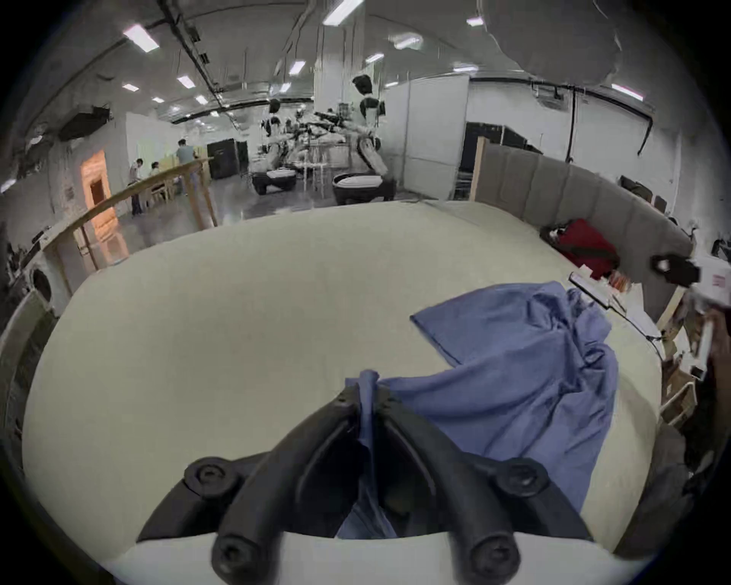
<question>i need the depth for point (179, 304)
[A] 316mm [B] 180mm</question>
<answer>[A] 316mm</answer>
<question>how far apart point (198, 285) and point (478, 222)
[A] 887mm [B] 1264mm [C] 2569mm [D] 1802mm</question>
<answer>[A] 887mm</answer>
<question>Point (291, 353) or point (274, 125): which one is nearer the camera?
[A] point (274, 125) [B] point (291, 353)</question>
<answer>[B] point (291, 353)</answer>
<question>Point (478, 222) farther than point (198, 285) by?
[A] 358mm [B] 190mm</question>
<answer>[A] 358mm</answer>
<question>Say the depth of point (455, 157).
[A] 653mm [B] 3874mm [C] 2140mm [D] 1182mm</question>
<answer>[C] 2140mm</answer>
